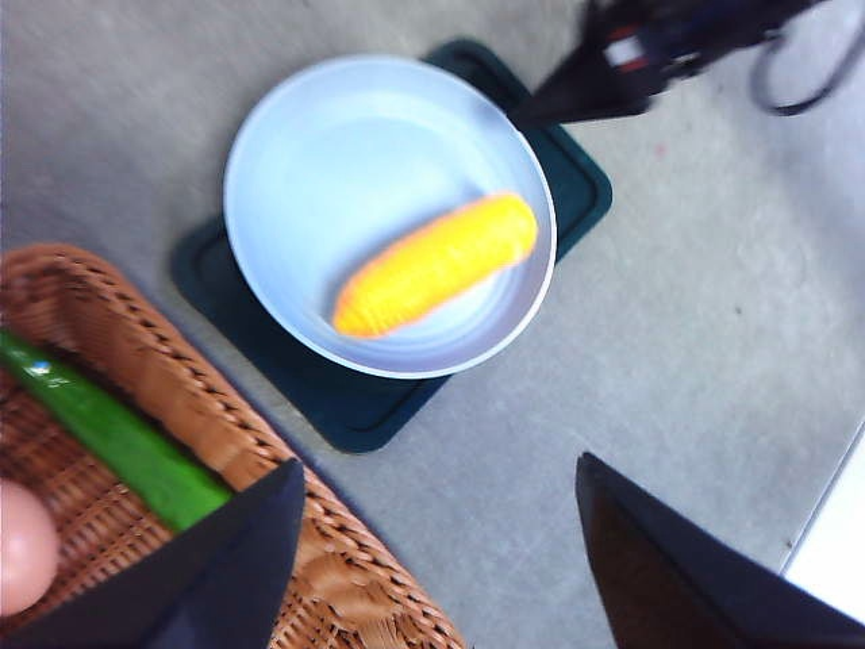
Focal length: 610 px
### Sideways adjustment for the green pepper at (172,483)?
13.0 cm left to line up with the green pepper at (172,483).

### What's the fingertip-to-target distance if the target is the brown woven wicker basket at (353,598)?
The gap is 21.8 cm.

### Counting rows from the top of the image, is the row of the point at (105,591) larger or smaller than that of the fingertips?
The row number is larger for the point at (105,591).

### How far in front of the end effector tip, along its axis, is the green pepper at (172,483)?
Looks like 14.3 cm.

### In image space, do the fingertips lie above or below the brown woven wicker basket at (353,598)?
In the photo, the fingertips are above the brown woven wicker basket at (353,598).

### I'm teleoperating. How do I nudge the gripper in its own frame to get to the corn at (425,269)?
The TCP reaches the corn at (425,269) after a tool-frame translation of 1.2 cm left, 2.9 cm down and 25.9 cm forward.

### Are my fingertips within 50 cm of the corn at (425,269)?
yes

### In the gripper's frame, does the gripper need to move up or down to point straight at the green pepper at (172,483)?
In the tool frame, the vertical direction toward the green pepper at (172,483) is down.

